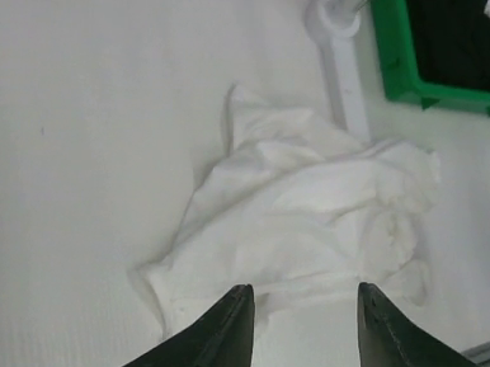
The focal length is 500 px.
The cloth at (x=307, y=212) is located 13.3 inches from the end effector's fingertips.
